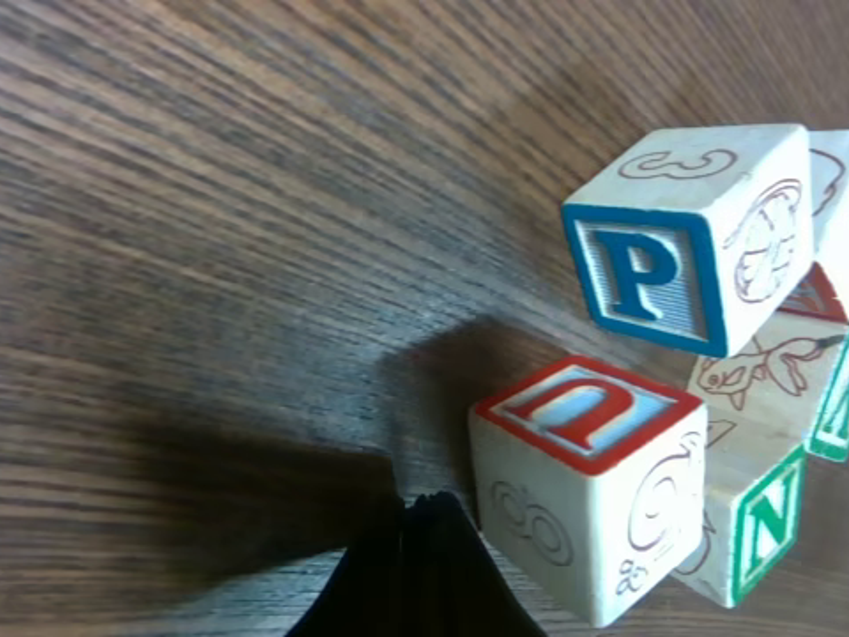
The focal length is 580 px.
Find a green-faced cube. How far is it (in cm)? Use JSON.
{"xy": [756, 453], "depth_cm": 12.2}
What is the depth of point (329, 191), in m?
0.080
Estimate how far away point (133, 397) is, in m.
0.071
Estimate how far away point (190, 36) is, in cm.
6.6
